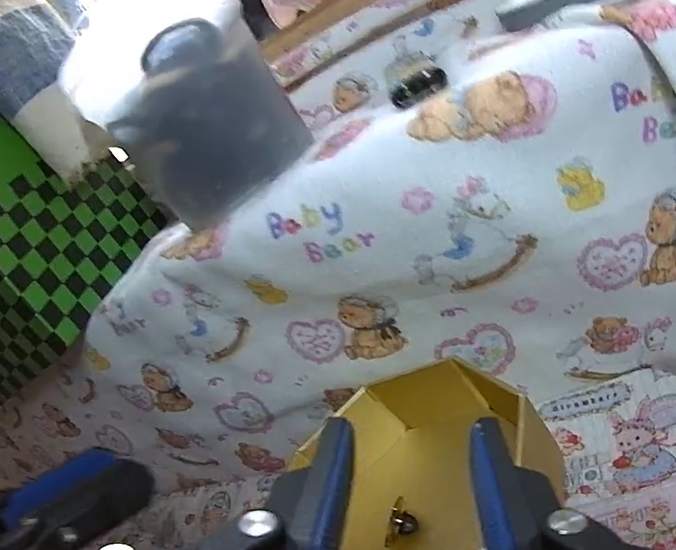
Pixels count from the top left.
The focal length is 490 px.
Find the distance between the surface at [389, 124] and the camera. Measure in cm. About 16.3 cm.
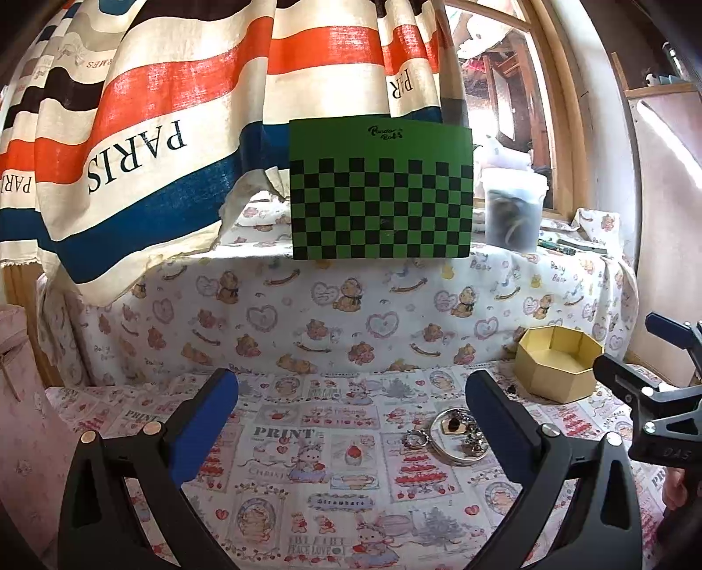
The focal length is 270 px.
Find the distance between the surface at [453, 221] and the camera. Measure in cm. About 23.7 cm.
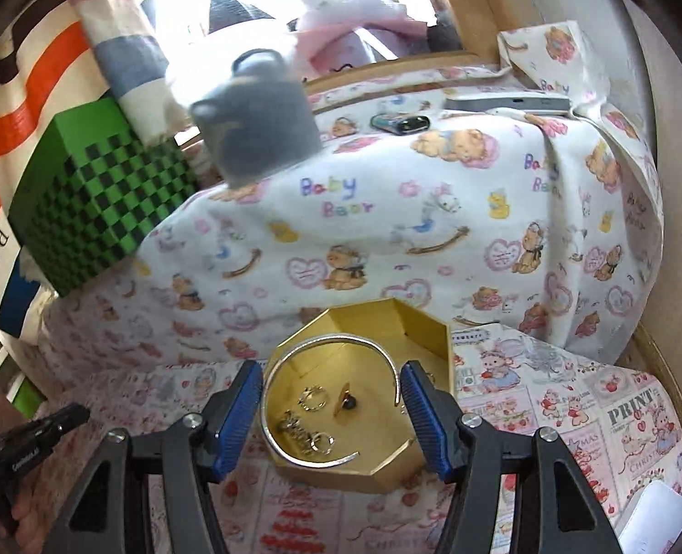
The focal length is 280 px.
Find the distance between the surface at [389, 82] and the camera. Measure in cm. About 20.1 cm.
